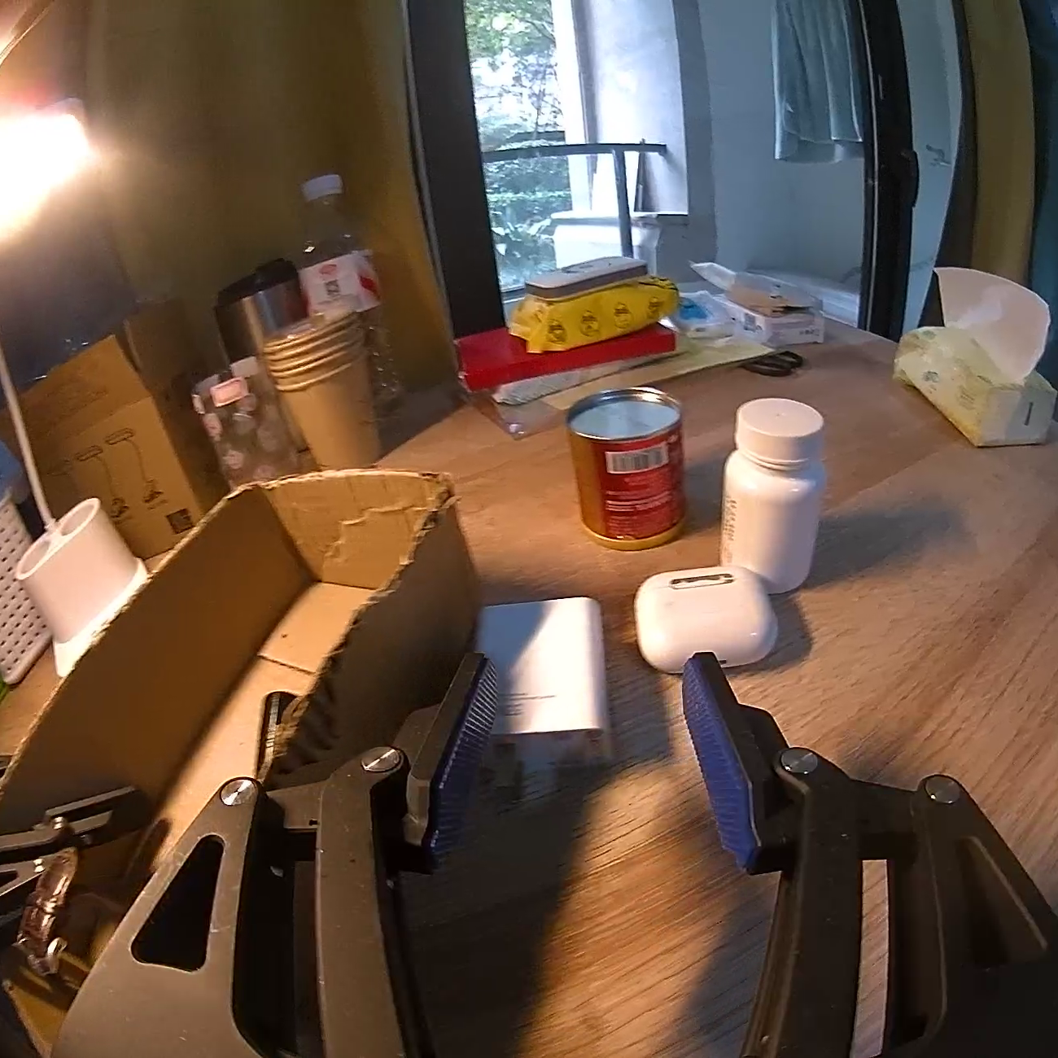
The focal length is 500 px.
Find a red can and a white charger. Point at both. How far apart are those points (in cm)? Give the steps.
Red can: pixel (625, 435), depth: about 21.0 cm
White charger: pixel (715, 608), depth: about 18.1 cm
Gap in the image plane: about 7.6 cm
Depth gap = 21.0 - 18.1 = 2.9 cm
Distance = sqrt(gap in the image plane^2 + depth gap^2) = sqrt(7.6^2 + 2.9^2) = 8.1 cm
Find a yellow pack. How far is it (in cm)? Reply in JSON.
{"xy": [588, 317], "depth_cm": 37.4}
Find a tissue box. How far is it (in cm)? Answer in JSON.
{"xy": [942, 361], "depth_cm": 29.6}
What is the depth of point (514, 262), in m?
2.25
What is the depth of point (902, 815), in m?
0.06
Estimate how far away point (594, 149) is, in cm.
174.5
